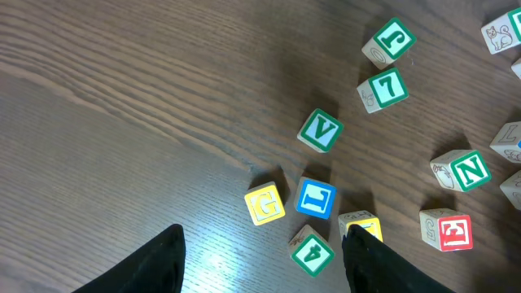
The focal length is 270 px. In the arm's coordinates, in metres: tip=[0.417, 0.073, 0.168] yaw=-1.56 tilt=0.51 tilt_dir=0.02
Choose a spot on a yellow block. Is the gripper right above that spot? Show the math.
Yellow block: pixel (263, 198)
Where the gripper would land: (261, 192)
Error right in the image ≈ 0.002 m
Error up in the image ≈ -0.006 m
Image right, in the arm's axes = (cos(yaw), sin(yaw)) = (cos(-1.56), sin(-1.56)) = (0.011, -1.000)
Image up, in the arm's axes = (-sin(yaw), cos(yaw)) = (1.000, 0.011)
Move = error right × image right + error up × image up = 0.002 × (0.011, -1.000) + (-0.006) × (1.000, 0.011) = (-0.006, -0.002) m
Goal = tip + move = (0.417, 0.073) + (-0.006, -0.002) = (0.411, 0.071) m
Distance to move = √((-0.006)² + (-0.002)²) = 0.006 m
Lined up (within 0.02 m)? 0.006 < 0.02, so yes
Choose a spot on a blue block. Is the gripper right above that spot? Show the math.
Blue block: pixel (317, 192)
Where the gripper would land: (261, 192)
Error right in the image ≈ 0.051 m
Error up in the image ≈ 0.000 m
Image right, in the arm's axes = (cos(yaw), sin(yaw)) = (cos(-1.56), sin(-1.56)) = (0.011, -1.000)
Image up, in the arm's axes = (-sin(yaw), cos(yaw)) = (1.000, 0.011)
Move = error right × image right + error up × image up = 0.051 × (0.011, -1.000) + 0.000 × (1.000, 0.011) = (0.001, -0.051) m
Goal = tip + move = (0.417, 0.073) + (0.001, -0.051) = (0.418, 0.022) m
Distance to move = √(0.001² + (-0.051)²) = 0.051 m
Lined up (within 0.02 m)? 0.051 ≥ 0.02, so no
